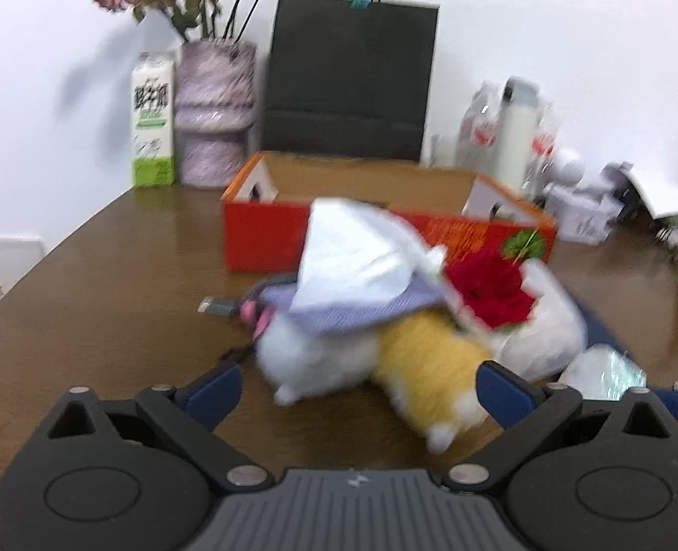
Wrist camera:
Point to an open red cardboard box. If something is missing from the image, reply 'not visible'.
(260, 235)

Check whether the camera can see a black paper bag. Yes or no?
Yes

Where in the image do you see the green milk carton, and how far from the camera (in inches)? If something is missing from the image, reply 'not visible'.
(153, 124), 20.8 in

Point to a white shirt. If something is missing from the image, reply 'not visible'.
not visible

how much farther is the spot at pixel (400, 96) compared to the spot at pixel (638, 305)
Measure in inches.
7.0

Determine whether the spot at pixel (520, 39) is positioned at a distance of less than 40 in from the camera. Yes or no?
Yes

